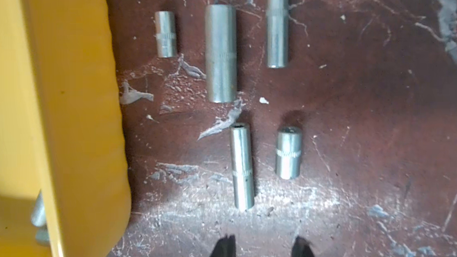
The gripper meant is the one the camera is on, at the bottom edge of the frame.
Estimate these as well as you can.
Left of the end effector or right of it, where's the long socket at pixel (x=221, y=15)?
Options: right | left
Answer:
left
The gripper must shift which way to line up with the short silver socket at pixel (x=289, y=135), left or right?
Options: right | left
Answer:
right
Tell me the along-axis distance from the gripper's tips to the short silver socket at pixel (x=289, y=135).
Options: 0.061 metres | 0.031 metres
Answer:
0.061 metres
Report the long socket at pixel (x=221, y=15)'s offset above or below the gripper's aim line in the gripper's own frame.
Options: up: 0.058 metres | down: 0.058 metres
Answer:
up: 0.058 metres
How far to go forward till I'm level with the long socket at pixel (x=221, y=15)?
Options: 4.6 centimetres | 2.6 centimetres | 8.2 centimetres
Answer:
8.2 centimetres
